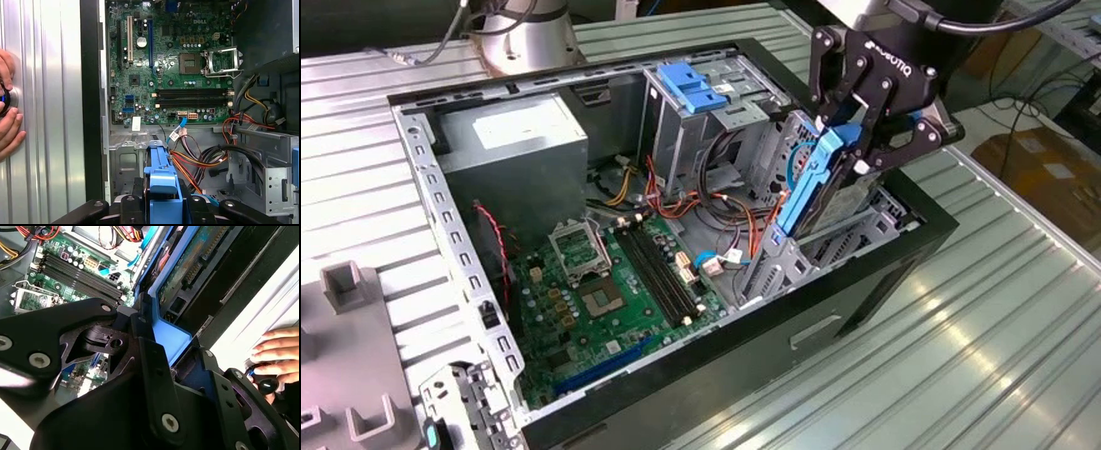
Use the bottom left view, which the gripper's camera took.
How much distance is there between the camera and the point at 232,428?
0.077 meters

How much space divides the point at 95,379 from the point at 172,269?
368 millimetres

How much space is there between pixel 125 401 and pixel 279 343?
16.03 inches

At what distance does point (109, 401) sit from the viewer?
0.233 feet

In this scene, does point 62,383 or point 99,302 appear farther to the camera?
point 62,383

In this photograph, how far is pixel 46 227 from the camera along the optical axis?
1.022ft

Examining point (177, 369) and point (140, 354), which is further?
point (177, 369)

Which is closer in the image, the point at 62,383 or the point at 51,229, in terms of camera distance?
the point at 51,229

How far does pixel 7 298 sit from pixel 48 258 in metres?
0.093

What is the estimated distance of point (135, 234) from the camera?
27.7 centimetres

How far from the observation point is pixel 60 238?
1.050 feet

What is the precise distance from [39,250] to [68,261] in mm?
44

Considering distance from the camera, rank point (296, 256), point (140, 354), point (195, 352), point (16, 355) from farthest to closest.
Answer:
point (296, 256) > point (195, 352) > point (140, 354) > point (16, 355)

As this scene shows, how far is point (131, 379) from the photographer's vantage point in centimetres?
8.4

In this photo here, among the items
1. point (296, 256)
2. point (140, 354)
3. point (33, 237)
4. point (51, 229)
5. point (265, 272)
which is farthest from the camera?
point (296, 256)

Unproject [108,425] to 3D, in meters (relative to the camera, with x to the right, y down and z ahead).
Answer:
(-0.012, 0.025, 0.064)

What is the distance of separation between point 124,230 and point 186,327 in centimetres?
18.7

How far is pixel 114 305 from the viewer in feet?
1.207

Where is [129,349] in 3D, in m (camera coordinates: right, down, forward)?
(-0.009, 0.005, 0.101)

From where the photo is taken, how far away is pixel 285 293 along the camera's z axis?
37.7 centimetres

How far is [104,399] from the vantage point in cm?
7.1

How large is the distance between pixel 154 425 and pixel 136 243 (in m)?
0.314

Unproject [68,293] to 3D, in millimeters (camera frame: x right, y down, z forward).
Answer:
(-137, -75, 366)
